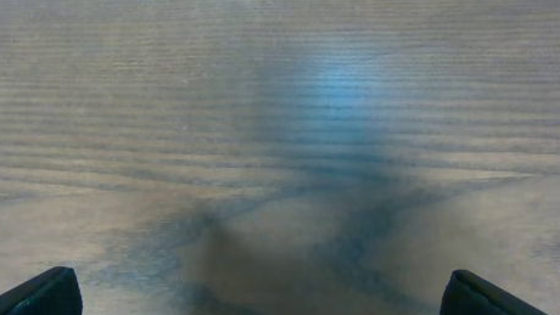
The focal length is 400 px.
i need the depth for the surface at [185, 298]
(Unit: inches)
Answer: 6.8 in
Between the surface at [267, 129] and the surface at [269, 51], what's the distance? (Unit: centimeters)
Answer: 5.1 cm
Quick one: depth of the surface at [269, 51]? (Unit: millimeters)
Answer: 228 mm
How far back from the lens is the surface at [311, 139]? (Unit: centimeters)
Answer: 20.5 cm
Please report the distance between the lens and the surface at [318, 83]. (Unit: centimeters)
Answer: 21.9 cm
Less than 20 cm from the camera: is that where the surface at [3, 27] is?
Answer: no
